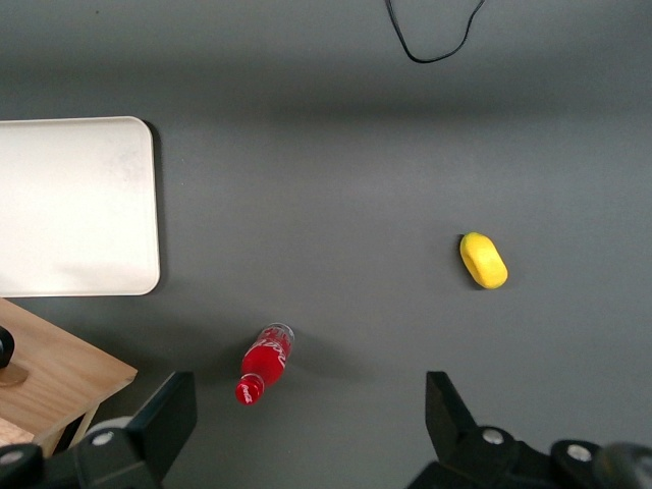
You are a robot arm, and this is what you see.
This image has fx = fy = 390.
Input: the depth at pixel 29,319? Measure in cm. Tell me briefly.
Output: Roughly 44.1 cm from the viewpoint.
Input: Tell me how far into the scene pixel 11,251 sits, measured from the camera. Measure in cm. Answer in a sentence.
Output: Its depth is about 61.1 cm.
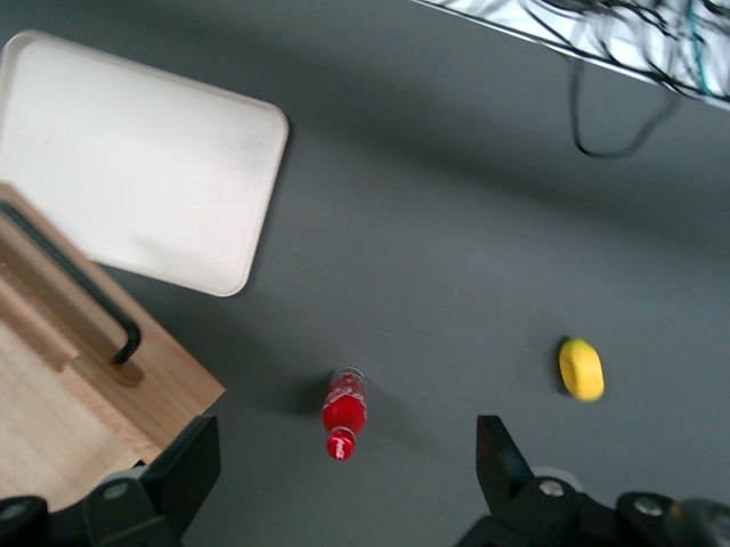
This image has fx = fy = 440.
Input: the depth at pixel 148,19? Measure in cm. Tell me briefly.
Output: Roughly 57.7 cm from the viewpoint.
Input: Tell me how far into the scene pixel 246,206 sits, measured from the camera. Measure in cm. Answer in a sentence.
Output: Its depth is about 60.5 cm.
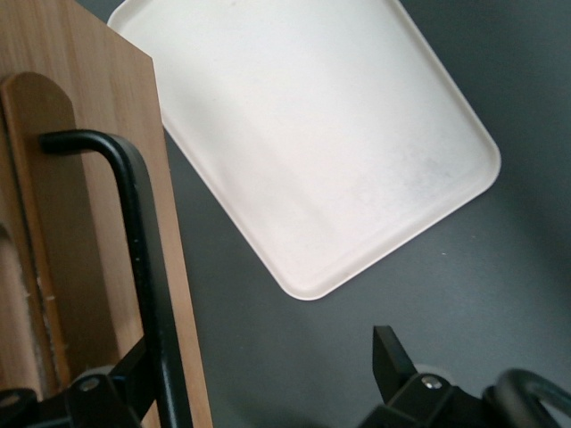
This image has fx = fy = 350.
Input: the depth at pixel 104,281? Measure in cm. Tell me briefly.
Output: Roughly 14.9 cm from the viewpoint.
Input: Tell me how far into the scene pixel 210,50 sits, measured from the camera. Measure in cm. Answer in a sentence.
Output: Its depth is about 37.0 cm.
